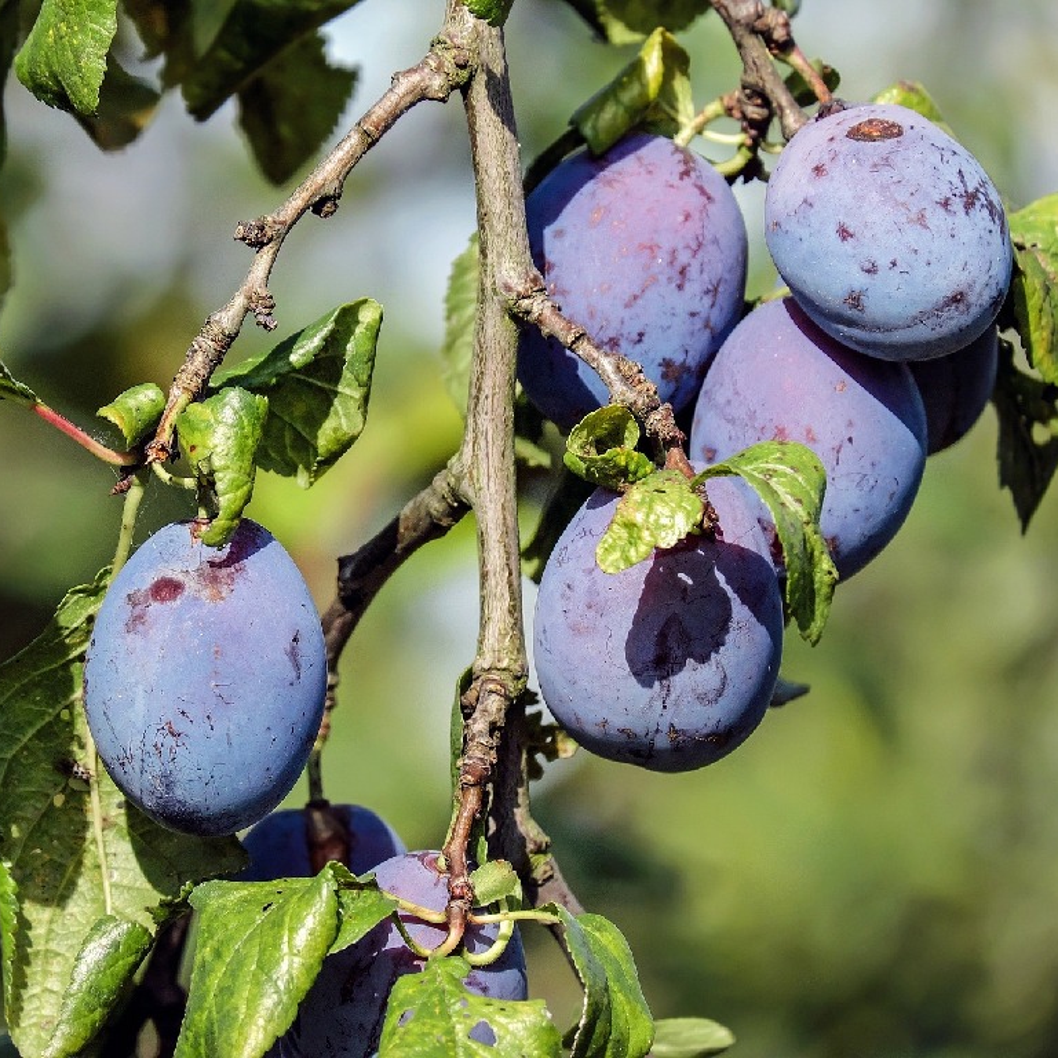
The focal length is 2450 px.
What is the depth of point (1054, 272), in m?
0.41
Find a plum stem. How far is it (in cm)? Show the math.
Position in the image: (292, 210)
Opposite edges: (145, 455), (458, 14)
Apparent span = sqrt((458 - 145)**2 + (455 - 14)**2) = 541 px
Real span ~ 7.8 cm
Distance from the camera = focal length * real span / apparent span = 2450 * 7.8 / 541 = 35.3 cm
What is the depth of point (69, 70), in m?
0.36
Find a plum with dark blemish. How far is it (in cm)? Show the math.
Position in the image: (205, 678)
Opposite edges: (197, 525), (197, 832)
Apparent span = 832 - 525 = 307 px
Real span ~ 4.3 cm
Distance from the camera = focal length * real span / apparent span = 2450 * 4.3 / 307 = 34.3 cm
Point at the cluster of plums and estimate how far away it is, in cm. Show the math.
Position in the image: (745, 387)
Opposite edges: (599, 754), (875, 105)
Apparent span = sqrt((875 - 599)**2 + (754 - 105)**2) = 705 px
Real span ~ 11.1 cm
Distance from the camera = focal length * real span / apparent span = 2450 * 11.1 / 705 = 38.6 cm
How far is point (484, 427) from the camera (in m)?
0.36
